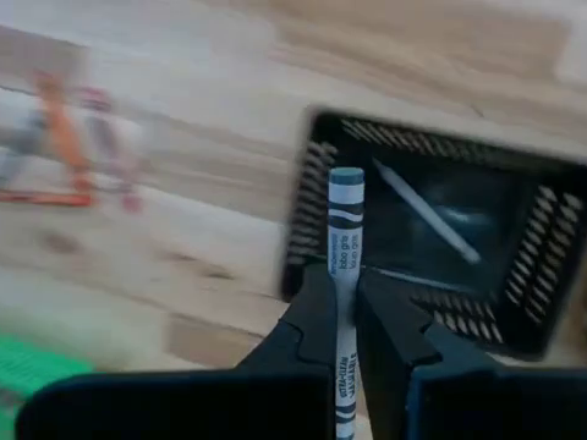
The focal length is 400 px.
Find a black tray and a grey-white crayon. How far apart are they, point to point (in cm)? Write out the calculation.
Black tray: pixel (552, 209), depth ≈ 22.8 cm
Grey-white crayon: pixel (345, 232), depth ≈ 9.3 cm
Offset in the image plane ≈ 13.1 cm
Depth offset = 22.8 - 9.3 = 13.5 cm
Distance = sqrt(offset in the image plane^2 + depth offset^2) = sqrt(13.1^2 + 13.5^2) = 18.8 cm
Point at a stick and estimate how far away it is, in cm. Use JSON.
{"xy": [343, 320], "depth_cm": 7.4}
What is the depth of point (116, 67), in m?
0.277
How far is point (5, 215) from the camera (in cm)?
31.8
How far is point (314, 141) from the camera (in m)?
0.228
